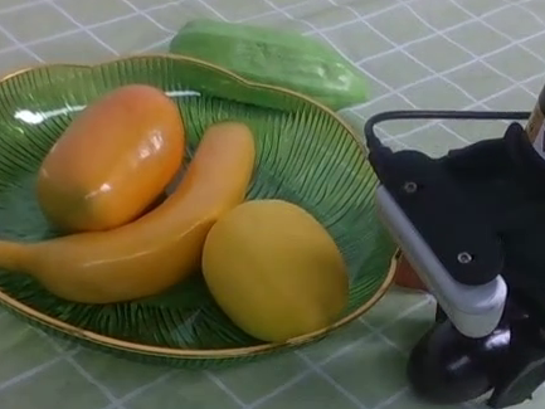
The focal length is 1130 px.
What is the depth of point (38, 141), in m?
0.658
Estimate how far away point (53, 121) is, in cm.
66.5
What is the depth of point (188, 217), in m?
0.566
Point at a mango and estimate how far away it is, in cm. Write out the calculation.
Location: (271, 256)
Edge pixels: (241, 204), (307, 335)
Size in pixels = sqrt((307 - 241)^2 + (335 - 204)^2) = 147 px
Real size: about 7.2 cm
Distance = focal length * real size / size in pixels = 1130 * 7.2 / 147 = 55.3 cm
